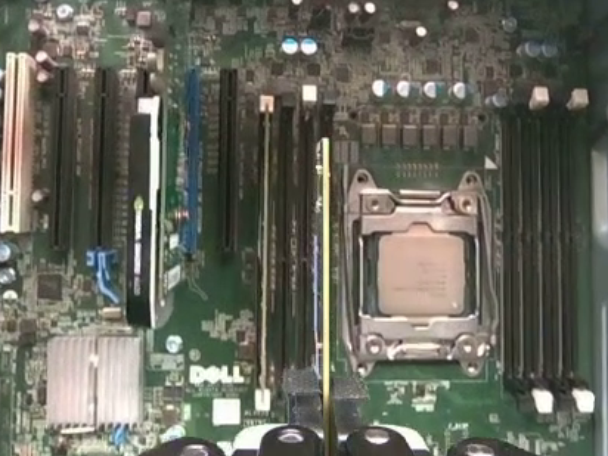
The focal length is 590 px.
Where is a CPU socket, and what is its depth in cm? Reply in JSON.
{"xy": [416, 301], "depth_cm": 28.6}
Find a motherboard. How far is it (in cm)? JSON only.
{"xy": [285, 194], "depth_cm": 29.0}
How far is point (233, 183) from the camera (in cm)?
28.9
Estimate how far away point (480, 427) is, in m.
0.291
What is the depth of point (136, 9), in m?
0.296
